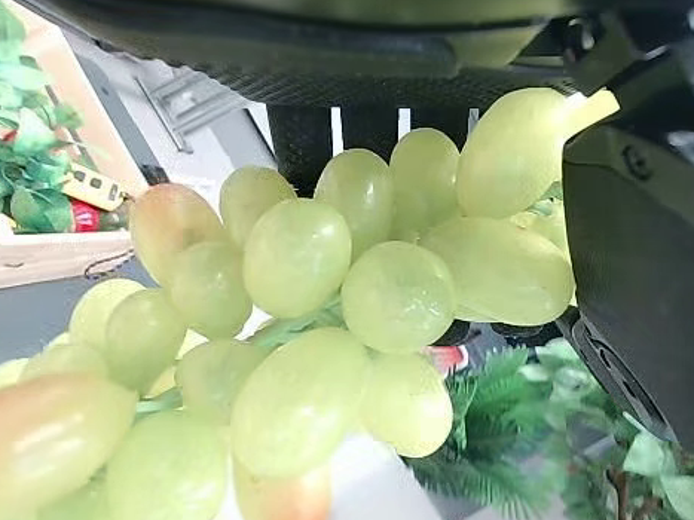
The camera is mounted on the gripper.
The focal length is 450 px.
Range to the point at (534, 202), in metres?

0.088 m

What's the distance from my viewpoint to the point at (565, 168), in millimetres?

66 mm

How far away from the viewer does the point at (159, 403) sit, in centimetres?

9.4 cm

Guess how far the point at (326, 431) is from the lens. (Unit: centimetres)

7.7 cm

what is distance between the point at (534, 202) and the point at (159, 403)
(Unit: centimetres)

8.5 cm

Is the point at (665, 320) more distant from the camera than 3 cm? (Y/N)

Y

